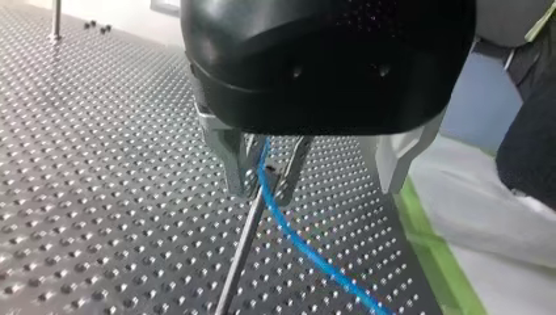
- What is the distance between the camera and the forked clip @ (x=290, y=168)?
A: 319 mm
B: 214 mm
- B
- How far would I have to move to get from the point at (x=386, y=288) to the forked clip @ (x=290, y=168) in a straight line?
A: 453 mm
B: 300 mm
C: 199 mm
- C
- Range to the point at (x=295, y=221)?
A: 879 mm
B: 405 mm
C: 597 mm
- B
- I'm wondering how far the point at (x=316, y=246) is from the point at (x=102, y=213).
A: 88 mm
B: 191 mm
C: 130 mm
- B
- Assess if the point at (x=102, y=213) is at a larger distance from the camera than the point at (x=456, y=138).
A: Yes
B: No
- B
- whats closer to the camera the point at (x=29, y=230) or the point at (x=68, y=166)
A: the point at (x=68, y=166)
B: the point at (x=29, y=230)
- B
